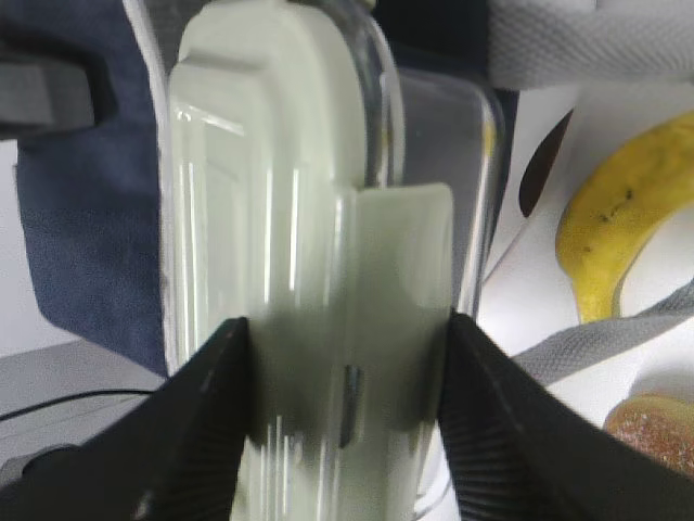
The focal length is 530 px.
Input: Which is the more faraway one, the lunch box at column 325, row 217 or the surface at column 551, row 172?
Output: surface at column 551, row 172
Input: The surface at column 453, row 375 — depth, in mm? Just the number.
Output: 106
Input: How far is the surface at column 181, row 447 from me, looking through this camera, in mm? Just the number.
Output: 73
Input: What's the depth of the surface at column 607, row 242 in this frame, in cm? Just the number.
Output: 23.6
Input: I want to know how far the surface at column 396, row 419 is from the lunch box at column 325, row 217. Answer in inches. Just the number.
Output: 1.7
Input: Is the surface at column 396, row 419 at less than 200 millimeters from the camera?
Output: Yep.
